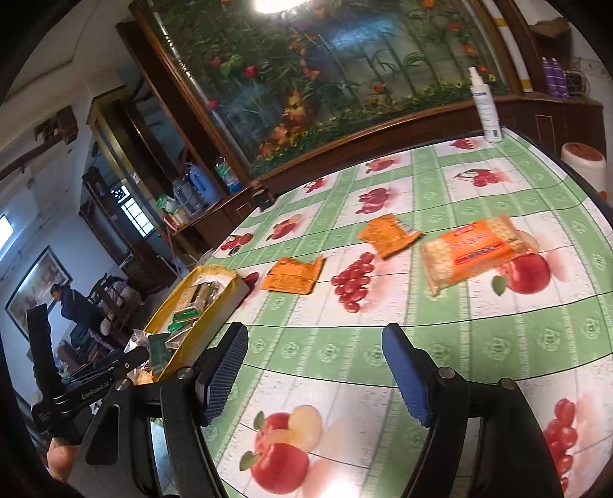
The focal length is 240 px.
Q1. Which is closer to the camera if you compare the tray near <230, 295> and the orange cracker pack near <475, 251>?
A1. the orange cracker pack

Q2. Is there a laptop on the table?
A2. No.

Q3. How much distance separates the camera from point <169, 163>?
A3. 1.913 m

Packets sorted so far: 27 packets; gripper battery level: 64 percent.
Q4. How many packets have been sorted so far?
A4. A total of 27 packets have been sorted so far.

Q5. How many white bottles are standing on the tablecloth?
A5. One.

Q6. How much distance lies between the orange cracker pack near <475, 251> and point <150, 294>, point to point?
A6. 4.785 m

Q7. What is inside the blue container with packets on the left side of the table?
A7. The container is yellow, not blue; it holds assorted packets.

